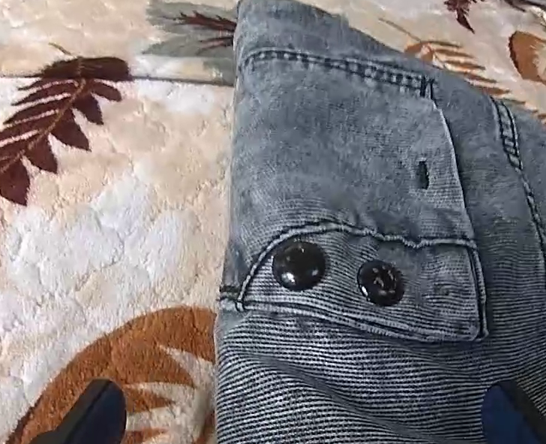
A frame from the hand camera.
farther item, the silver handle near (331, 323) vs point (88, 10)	silver handle not visible
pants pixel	(391, 296)
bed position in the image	(16, 221)
